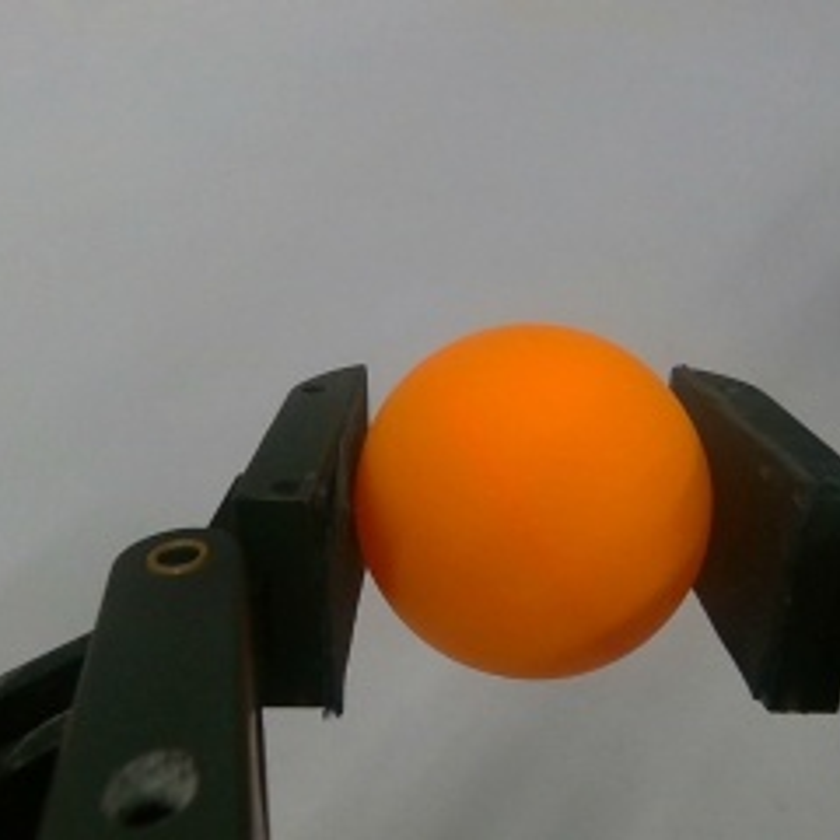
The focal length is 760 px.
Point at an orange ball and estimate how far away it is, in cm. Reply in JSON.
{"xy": [530, 495], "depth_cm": 7.8}
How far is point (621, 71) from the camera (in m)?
0.327
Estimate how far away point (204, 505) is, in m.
0.194
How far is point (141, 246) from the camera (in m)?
0.243
